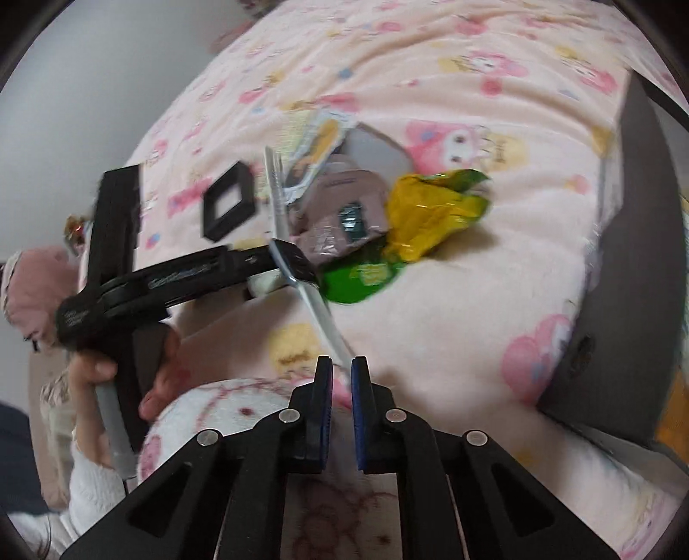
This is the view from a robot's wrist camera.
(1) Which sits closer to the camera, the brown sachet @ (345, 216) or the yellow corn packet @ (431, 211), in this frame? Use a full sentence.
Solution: Of the brown sachet @ (345, 216) and the yellow corn packet @ (431, 211), the one in front from the camera's view is the yellow corn packet.
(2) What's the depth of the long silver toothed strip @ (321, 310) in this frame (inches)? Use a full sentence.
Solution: The camera is separated from the long silver toothed strip @ (321, 310) by 6.7 in.
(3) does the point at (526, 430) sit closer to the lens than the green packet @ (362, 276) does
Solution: Yes
